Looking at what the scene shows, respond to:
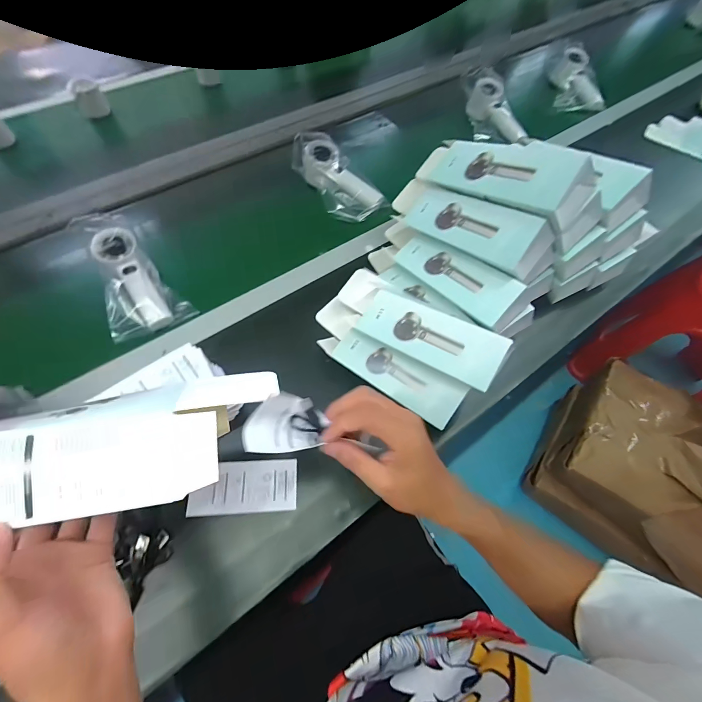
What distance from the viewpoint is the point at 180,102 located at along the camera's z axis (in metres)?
0.808

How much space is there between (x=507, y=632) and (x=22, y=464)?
54.1cm

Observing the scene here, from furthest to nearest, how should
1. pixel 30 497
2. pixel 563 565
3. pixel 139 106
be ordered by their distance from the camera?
pixel 139 106 > pixel 563 565 > pixel 30 497

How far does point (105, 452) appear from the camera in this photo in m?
0.211

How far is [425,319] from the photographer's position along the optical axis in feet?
1.229

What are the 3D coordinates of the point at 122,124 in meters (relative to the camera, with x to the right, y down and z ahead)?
(-0.531, -0.526, 0.780)

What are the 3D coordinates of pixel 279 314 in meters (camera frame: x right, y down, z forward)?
(-0.124, -0.063, 0.584)

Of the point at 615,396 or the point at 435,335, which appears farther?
the point at 615,396

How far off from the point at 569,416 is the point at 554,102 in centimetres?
87.8

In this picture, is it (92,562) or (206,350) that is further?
(206,350)

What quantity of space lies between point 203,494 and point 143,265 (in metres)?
0.342

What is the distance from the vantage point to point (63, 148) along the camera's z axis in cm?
74.4

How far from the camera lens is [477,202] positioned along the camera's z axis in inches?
15.46

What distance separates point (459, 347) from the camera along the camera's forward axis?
13.82 inches

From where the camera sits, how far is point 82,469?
0.207 m

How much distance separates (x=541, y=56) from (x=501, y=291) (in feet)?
2.981

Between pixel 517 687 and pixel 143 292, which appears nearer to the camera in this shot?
pixel 517 687

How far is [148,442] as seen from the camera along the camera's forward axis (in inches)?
8.59

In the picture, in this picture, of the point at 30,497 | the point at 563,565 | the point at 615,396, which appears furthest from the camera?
the point at 615,396

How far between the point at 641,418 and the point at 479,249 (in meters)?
0.874

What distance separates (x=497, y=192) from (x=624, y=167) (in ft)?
0.549

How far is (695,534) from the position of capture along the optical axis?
2.663 ft

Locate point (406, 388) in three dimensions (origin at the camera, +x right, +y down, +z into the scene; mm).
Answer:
(65, 43, 390)
